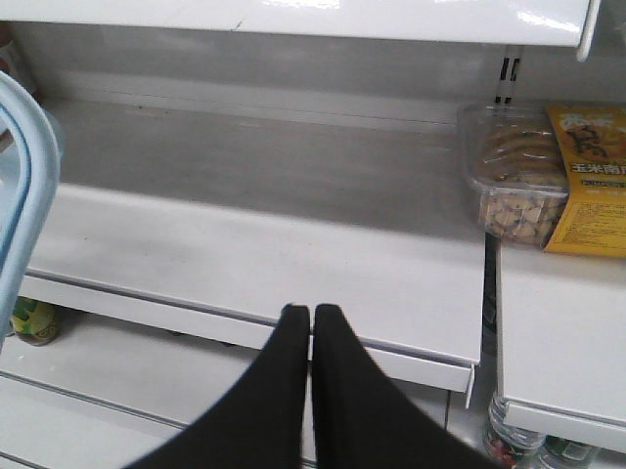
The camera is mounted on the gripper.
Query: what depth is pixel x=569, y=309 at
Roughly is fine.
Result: Around 422 mm
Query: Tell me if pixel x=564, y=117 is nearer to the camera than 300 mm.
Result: Nope
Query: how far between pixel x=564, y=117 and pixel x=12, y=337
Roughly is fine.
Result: Around 886 mm
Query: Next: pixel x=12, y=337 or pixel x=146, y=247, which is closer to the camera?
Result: Pixel x=146, y=247
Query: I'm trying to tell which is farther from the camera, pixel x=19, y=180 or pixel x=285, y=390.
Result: Pixel x=19, y=180
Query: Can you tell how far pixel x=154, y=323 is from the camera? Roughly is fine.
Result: Around 480 mm
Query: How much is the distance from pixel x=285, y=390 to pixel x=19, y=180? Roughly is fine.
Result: Around 181 mm
